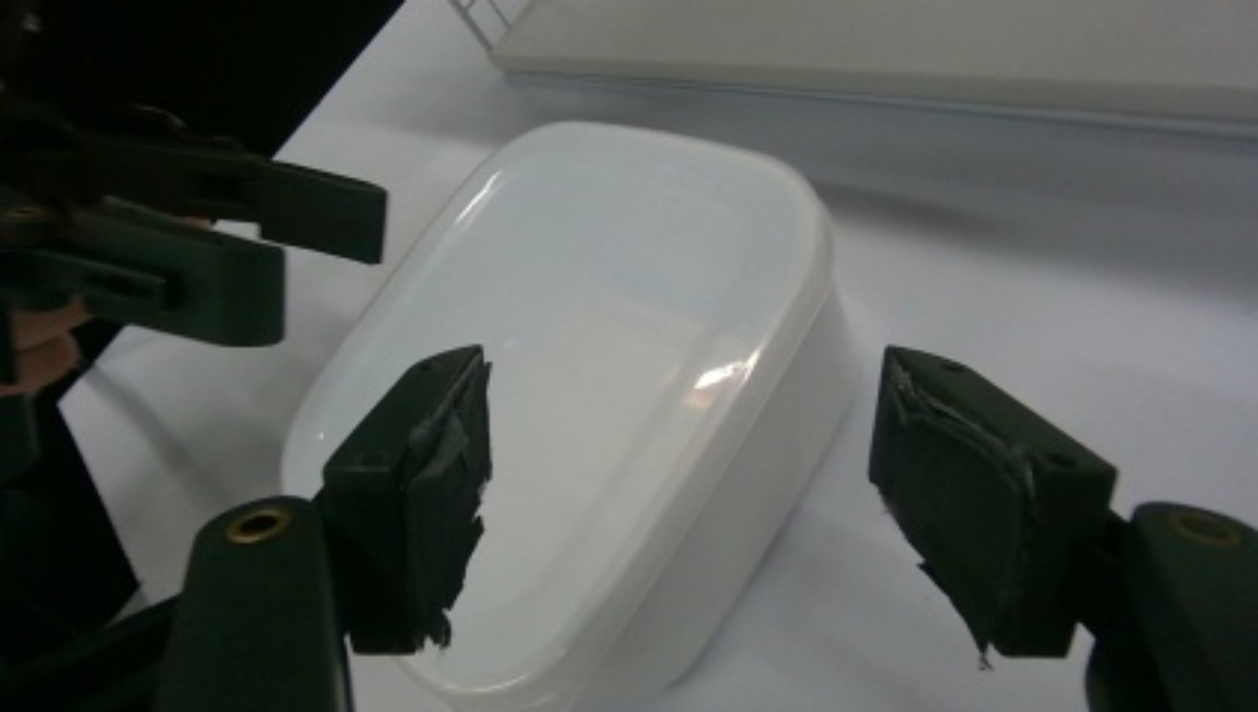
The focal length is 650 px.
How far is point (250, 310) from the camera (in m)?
0.149
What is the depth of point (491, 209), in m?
0.174
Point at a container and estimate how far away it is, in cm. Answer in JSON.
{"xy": [594, 369], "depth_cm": 13.2}
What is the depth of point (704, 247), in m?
0.133
